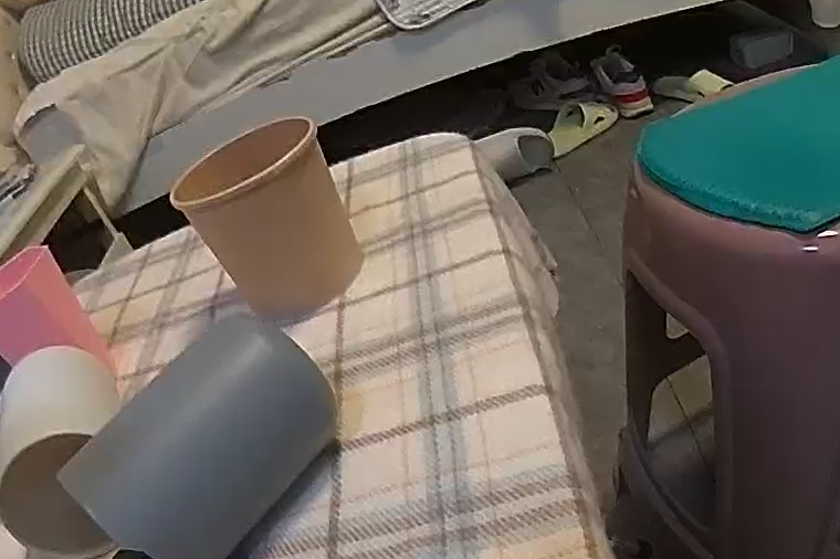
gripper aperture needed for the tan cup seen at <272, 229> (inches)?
Side to side, the width of the tan cup seen at <272, 229> is about 3.0 inches.
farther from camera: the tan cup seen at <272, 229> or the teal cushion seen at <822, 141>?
In terms of distance to the camera, between the tan cup seen at <272, 229> and the teal cushion seen at <822, 141> the larger belongs to the teal cushion.
